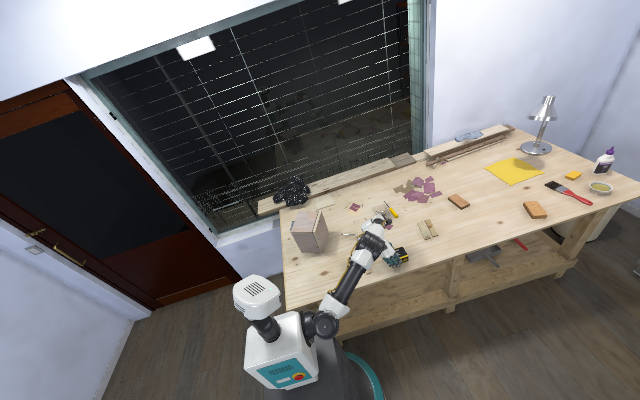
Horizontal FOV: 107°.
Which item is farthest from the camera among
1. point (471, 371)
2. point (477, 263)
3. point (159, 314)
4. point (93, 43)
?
point (159, 314)

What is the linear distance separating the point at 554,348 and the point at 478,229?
107.0cm

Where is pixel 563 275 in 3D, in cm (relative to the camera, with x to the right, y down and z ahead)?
(189.8, 58.8, 184.7)

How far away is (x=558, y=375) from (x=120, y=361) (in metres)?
3.577

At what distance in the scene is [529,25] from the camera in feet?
5.002

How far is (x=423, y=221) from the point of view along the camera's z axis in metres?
1.454

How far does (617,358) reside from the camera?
1443 mm

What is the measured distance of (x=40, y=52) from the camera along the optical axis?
119.1 centimetres

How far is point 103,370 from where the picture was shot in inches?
87.02

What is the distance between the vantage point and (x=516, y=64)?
5.457 ft

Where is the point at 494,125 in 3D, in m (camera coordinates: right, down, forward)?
(1.426, -0.609, 1.937)

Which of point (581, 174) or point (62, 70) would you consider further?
point (581, 174)

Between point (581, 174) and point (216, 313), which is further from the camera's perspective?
point (216, 313)

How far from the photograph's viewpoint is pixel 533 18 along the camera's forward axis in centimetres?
150.4

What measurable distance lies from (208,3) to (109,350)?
10.132ft

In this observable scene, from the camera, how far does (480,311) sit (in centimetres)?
182.0

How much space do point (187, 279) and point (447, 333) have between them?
96.93 inches

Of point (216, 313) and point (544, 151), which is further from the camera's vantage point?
point (216, 313)

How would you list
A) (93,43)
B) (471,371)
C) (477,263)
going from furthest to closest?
1. (477,263)
2. (471,371)
3. (93,43)

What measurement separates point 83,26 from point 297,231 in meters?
1.476

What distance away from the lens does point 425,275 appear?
186.4 centimetres

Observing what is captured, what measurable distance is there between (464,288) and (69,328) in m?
3.282

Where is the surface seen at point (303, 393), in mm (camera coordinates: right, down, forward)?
(-64, 756, 927)
